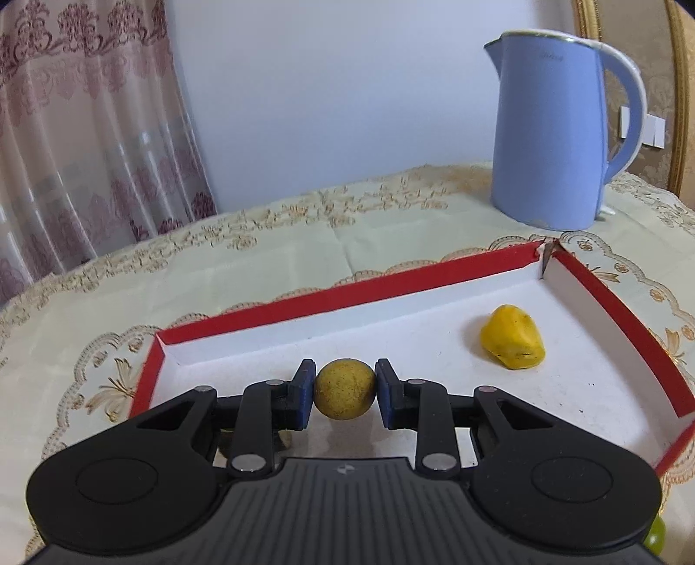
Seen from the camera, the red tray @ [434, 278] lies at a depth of 231 millimetres.
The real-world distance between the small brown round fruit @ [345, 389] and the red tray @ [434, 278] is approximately 131 millimetres.
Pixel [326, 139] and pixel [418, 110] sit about 317 millimetres from each other.
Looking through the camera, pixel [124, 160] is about 797 millimetres away.
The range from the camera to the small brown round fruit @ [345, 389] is 128 millimetres.
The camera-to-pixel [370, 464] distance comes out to 61 millimetres.
